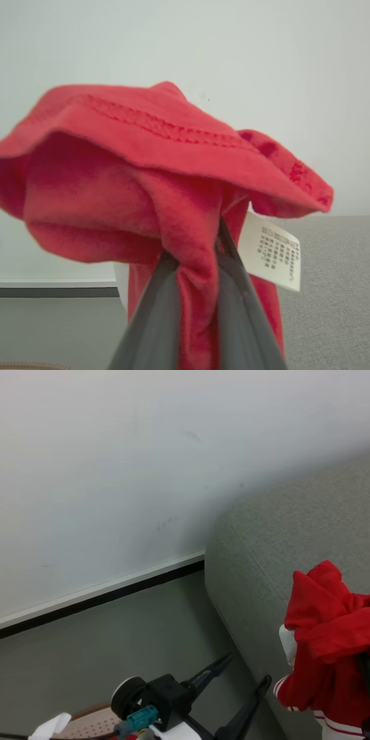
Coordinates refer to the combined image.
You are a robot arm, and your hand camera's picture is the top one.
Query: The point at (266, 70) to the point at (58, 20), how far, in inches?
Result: Looks like 18.6in.
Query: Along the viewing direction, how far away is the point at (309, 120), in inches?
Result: 23.9in or so.
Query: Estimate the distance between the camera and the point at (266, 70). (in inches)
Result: Estimated at 22.8in.
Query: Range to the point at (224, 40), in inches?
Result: Its depth is about 22.3in.
